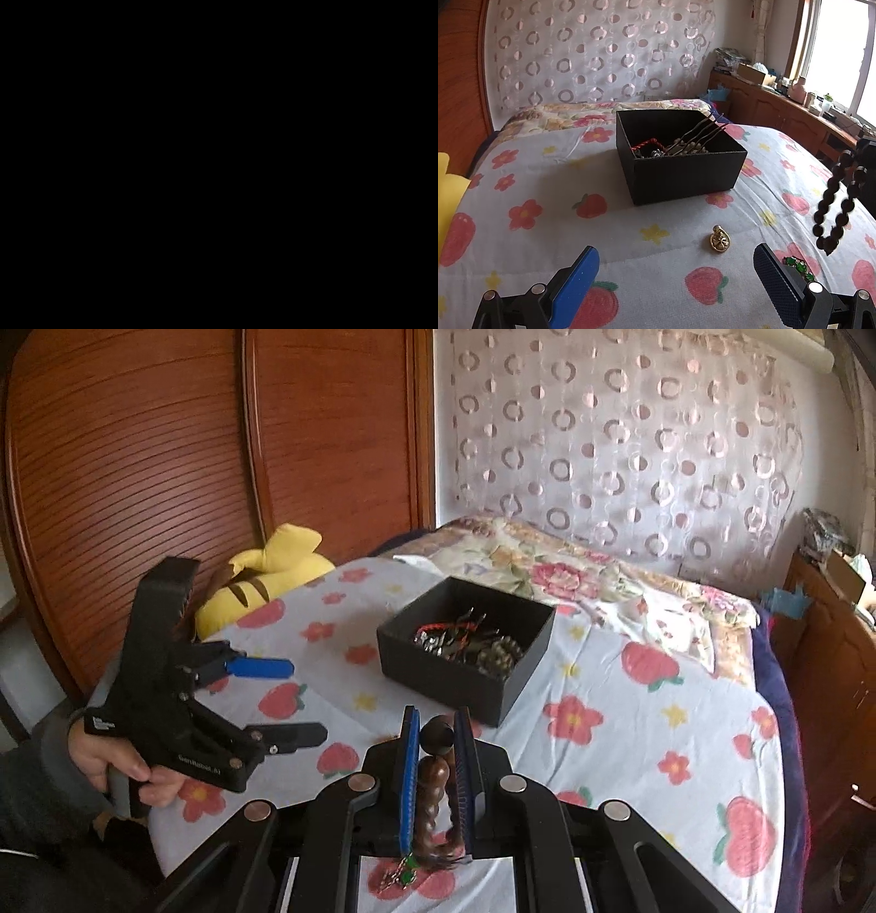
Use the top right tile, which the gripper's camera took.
Please give distance of the black jewelry box seen at (680, 159) from the wooden cabinet seen at (790, 117).
Somewhere around 1.479 m.
What's the z-distance of the wooden cabinet seen at (790, 117) from the camera?
Close to 1.257 m.
check: width of the gold pendant seen at (720, 240) < 0.009 m?
no
